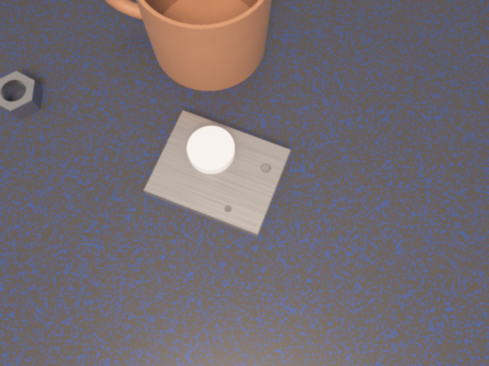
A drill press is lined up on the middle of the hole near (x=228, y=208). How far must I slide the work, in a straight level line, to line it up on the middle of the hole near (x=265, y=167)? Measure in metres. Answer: 0.036
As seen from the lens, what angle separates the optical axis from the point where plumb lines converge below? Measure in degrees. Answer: 18
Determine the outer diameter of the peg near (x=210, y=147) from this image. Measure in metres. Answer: 0.030
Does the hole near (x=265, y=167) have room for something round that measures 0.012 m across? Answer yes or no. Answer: No.
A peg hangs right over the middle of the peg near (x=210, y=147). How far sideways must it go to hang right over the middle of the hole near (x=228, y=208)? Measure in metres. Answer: 0.039
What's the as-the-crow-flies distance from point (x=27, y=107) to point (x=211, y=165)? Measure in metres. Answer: 0.130
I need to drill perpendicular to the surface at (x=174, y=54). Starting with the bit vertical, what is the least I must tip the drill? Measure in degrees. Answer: 89
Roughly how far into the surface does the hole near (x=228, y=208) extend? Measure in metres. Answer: 0.004
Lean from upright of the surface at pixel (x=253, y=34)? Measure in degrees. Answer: 1
